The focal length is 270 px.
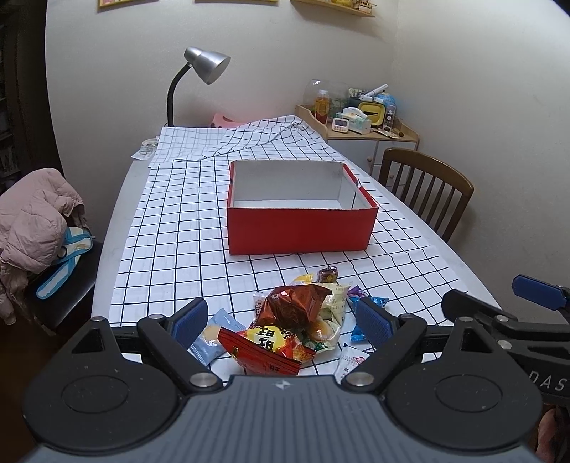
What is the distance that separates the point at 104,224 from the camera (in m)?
1.28

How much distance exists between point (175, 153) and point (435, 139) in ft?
4.14

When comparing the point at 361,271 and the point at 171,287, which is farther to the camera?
the point at 361,271

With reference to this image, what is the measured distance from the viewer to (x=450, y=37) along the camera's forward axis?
843mm

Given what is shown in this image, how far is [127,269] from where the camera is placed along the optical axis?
458 millimetres

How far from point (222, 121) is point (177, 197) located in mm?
683

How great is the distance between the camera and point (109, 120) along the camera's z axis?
0.99m

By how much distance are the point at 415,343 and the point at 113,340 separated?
0.333 feet

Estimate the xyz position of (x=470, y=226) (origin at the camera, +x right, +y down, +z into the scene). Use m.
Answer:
(0.932, -0.049, 1.079)

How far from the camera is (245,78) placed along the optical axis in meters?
1.13

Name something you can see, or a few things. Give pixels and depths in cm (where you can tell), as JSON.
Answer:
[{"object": "red packet", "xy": [267, 347], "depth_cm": 29.5}, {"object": "desk lamp", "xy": [202, 74], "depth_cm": 83.3}, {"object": "empty red box", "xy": [300, 223], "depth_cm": 48.2}, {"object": "shiny brown bag", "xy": [293, 304], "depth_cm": 34.1}, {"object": "pale blue packet", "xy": [212, 336]}, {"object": "wooden chair", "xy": [426, 185], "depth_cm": 113.8}]

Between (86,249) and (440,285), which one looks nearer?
(440,285)

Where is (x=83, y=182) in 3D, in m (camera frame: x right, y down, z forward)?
(-1.049, -0.284, 1.101)

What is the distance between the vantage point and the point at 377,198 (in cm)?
74.4

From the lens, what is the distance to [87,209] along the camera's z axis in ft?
3.90

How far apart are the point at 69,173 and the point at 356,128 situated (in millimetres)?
1498

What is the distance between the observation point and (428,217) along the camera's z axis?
1155 mm

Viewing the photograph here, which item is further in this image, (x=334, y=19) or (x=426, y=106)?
(x=426, y=106)
